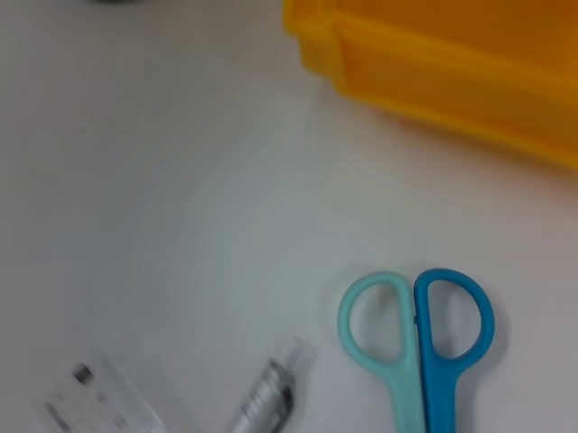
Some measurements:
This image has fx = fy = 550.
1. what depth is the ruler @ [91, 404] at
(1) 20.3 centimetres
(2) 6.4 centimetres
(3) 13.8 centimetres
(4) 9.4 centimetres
1
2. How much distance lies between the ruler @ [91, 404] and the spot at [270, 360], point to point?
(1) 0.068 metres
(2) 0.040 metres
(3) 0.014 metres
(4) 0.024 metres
1
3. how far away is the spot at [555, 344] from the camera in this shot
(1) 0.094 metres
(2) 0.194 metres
2
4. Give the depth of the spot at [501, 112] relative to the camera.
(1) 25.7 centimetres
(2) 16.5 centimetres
2
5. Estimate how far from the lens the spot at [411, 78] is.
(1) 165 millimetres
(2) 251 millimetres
1
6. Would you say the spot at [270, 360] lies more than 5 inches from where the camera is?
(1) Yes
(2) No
1
